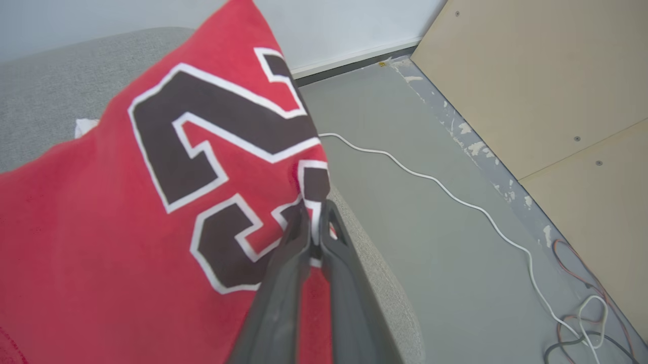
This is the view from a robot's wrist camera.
**If I'm looking through this camera, how far away is the surface at x=356, y=24, in centimeters? Just the number.**
63.8

**Which is nearer to the camera, would you say: the surface at x=365, y=17 or the surface at x=280, y=30?**
surface at x=280, y=30

**The surface at x=329, y=59 further away than the surface at x=330, y=17? Write 1 for yes and 0 for no.**
1

**Distance of the surface at x=115, y=62 from the lens, in centimeters? Just the number.**
26.4

**Find the depth of the surface at x=191, y=19. [centimeters] Just the number.**
41.5

